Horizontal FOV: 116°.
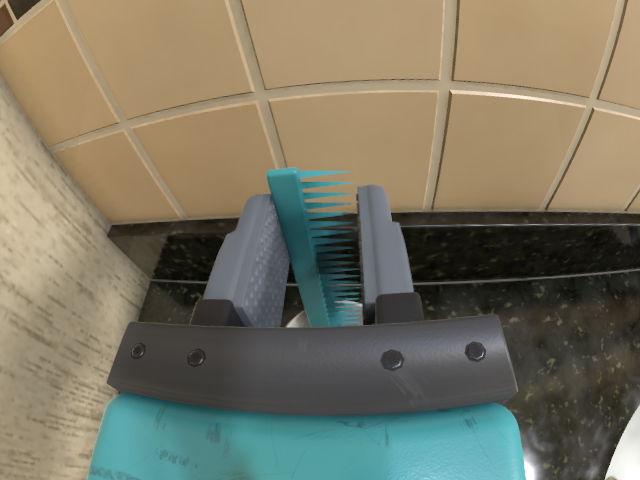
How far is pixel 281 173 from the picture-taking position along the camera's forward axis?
11.0 centimetres

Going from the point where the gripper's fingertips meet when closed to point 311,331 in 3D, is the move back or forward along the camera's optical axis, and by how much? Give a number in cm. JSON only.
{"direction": "back", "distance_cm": 6.4}

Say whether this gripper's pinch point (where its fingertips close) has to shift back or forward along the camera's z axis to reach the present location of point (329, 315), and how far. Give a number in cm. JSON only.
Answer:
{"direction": "forward", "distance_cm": 4.4}

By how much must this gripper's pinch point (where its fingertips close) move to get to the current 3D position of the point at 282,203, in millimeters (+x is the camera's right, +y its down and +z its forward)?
(-14, -8, -12)

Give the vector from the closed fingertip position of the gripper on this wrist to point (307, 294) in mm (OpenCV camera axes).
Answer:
(-6, 34, 28)

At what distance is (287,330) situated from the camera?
0.223 ft

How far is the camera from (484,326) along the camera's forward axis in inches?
2.40

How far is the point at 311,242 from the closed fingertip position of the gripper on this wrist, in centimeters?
0.8

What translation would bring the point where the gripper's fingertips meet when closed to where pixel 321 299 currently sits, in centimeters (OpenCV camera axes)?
(0.1, 3.7, 3.1)

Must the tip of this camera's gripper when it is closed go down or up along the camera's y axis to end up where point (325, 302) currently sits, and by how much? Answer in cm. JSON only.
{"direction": "down", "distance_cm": 3.9}

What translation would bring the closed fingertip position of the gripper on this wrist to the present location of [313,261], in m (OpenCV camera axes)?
(-0.003, 0.016, 0.010)

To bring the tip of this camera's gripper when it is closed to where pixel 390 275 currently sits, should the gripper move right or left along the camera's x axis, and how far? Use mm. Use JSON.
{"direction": "right", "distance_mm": 19}

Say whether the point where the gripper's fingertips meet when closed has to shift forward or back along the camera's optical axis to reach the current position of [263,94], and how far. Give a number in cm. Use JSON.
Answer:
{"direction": "forward", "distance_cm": 2.9}

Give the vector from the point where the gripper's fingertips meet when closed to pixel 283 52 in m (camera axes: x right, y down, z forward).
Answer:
(-0.018, -0.088, 0.007)

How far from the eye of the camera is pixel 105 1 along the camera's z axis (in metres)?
0.105

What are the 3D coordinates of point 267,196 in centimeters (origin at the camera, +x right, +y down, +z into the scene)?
(-2.0, -1.7, 11.8)

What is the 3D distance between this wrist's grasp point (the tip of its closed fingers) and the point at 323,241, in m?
0.008

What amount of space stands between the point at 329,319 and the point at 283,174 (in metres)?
0.099
